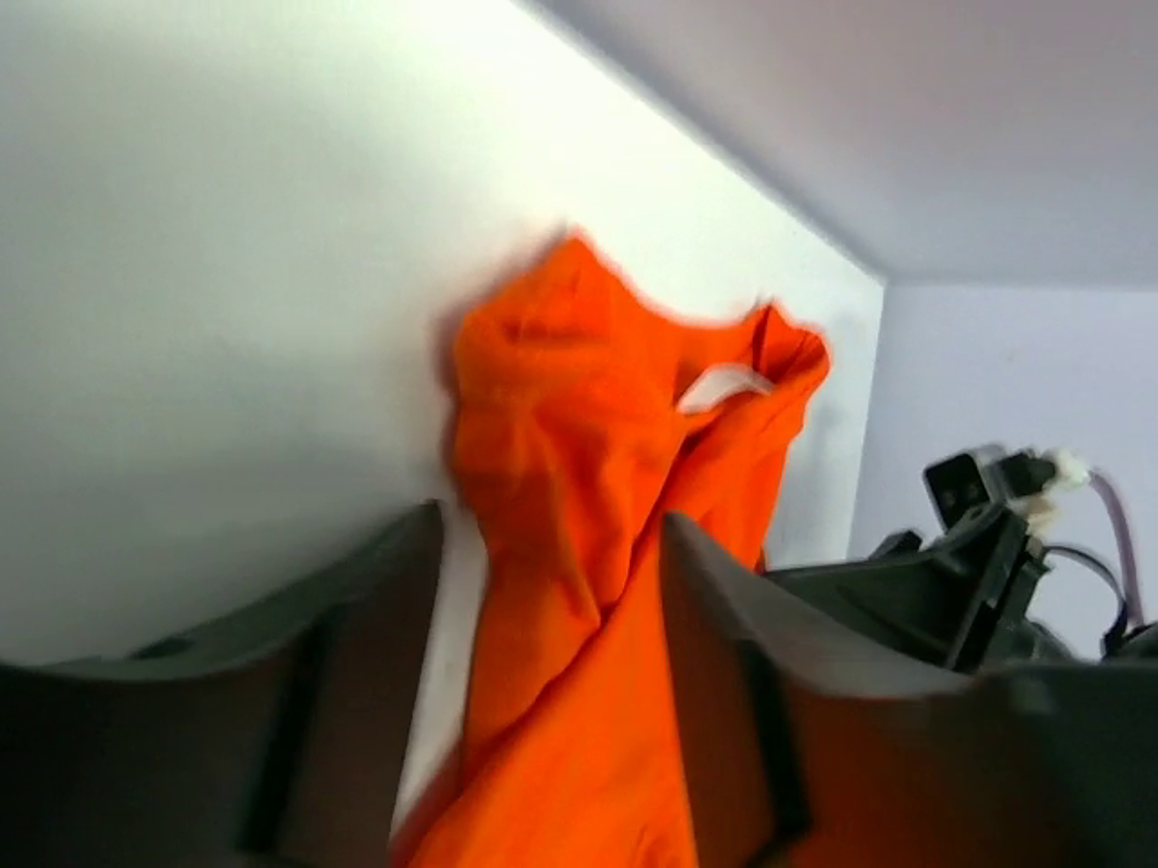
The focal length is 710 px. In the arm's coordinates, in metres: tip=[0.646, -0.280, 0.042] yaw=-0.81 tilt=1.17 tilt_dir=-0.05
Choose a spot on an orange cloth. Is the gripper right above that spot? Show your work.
Orange cloth: pixel (597, 416)
Going straight down, the gripper lands at: (507, 514)
Offset right in the image ≈ 0.021 m
Offset up in the image ≈ 0.020 m
Image right, in the arm's axes = (cos(yaw), sin(yaw)) = (cos(-0.81), sin(-0.81)) = (0.689, -0.724)
Image up, in the arm's axes = (-sin(yaw), cos(yaw)) = (0.724, 0.689)
Move = offset right × image right + offset up × image up = 0.021 × (0.689, -0.724) + 0.020 × (0.724, 0.689) = (0.029, -0.001) m
Target = tip + move = (0.646, -0.280) + (0.029, -0.001) = (0.675, -0.281) m
Length of the move = √(0.029² + (-0.001)²) = 0.029 m
Lined up (within 0.02 m)? 0.029 ≥ 0.02, so no
